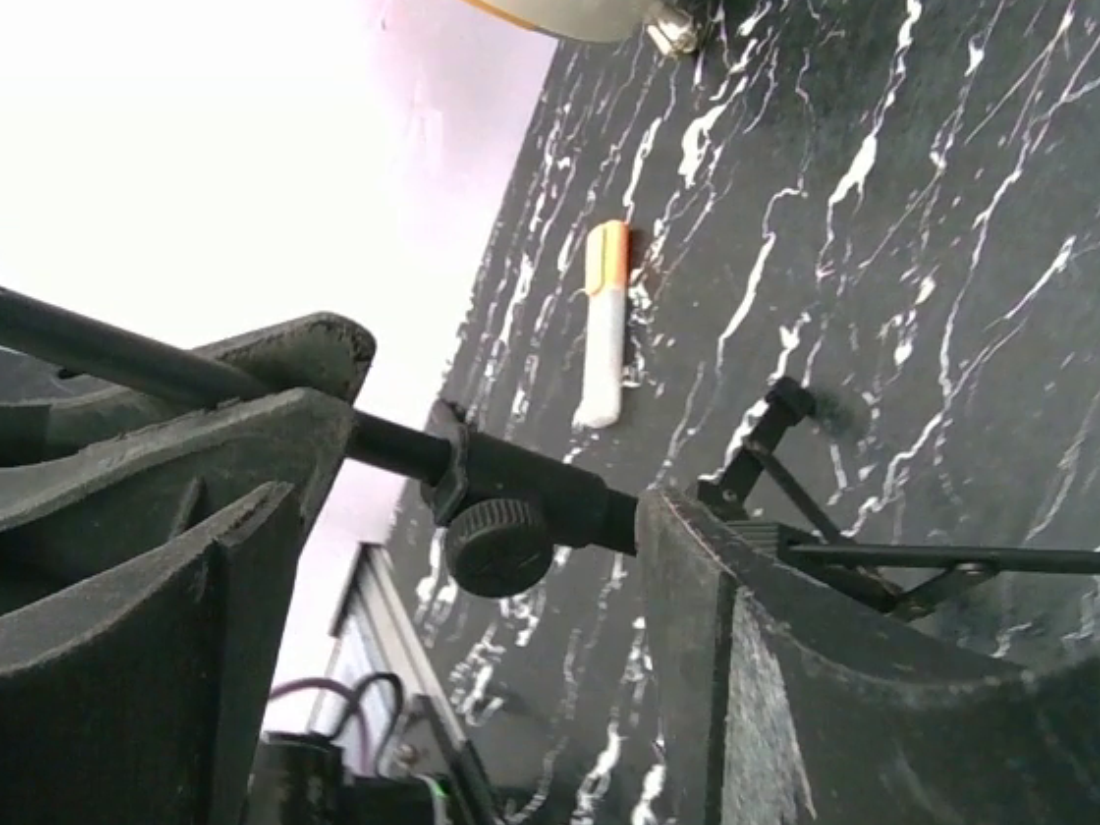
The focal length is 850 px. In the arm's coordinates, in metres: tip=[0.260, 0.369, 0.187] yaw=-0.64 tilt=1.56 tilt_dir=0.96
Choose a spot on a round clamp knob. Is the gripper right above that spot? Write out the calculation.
Round clamp knob: pixel (497, 543)
Where the gripper would land: (1076, 660)
Gap right in the image ≈ -0.016 m
Gap up in the image ≈ 0.004 m
Image right, in the arm's axes = (cos(yaw), sin(yaw)) = (cos(-0.64), sin(-0.64)) = (0.802, -0.597)
Image up, in the arm's axes = (-sin(yaw), cos(yaw)) = (0.597, 0.802)
Move = gap right × image right + gap up × image up = -0.016 × (0.802, -0.597) + 0.004 × (0.597, 0.802) = (-0.010, 0.013) m
Target = tip + move = (0.260, 0.369) + (-0.010, 0.013) = (0.250, 0.382) m
Length of the move = √((-0.010)² + 0.013²) = 0.016 m
Lined up (within 0.02 m)? 0.016 < 0.02, so yes
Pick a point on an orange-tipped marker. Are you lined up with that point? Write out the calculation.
Orange-tipped marker: pixel (607, 238)
Where the gripper would land: (1076, 660)
Gap right in the image ≈ -0.134 m
Gap up in the image ≈ 0.283 m
Image right, in the arm's axes = (cos(yaw), sin(yaw)) = (cos(-0.64), sin(-0.64)) = (0.802, -0.597)
Image up, in the arm's axes = (-sin(yaw), cos(yaw)) = (0.597, 0.802)
Move = gap right × image right + gap up × image up = -0.134 × (0.802, -0.597) + 0.283 × (0.597, 0.802) = (0.061, 0.307) m
Target = tip + move = (0.260, 0.369) + (0.061, 0.307) = (0.321, 0.676) m
Length of the move = √(0.061² + 0.307²) = 0.313 m
Lined up (within 0.02 m)? 0.313 ≥ 0.02, so no
